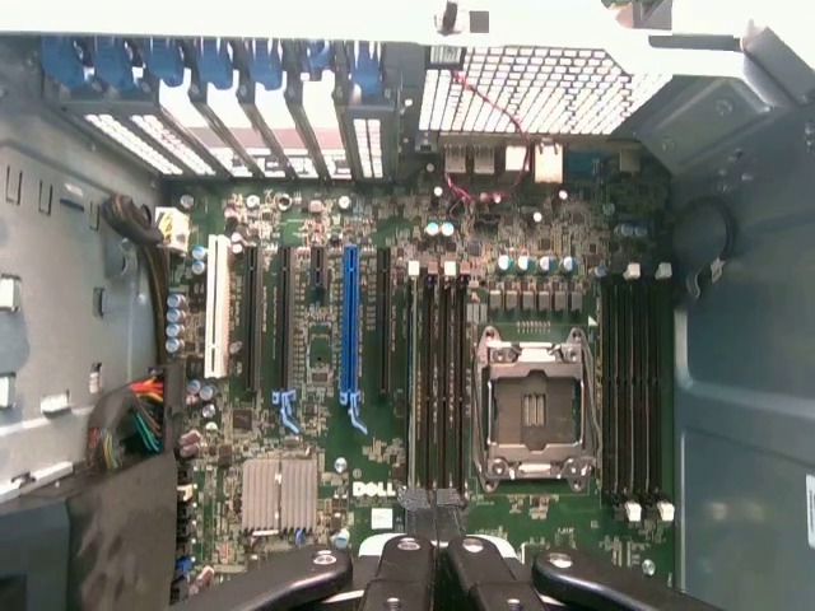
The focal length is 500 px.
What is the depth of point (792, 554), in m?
0.23
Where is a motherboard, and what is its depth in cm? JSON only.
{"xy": [383, 344], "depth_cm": 31.4}
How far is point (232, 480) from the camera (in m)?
0.31
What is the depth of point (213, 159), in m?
0.29
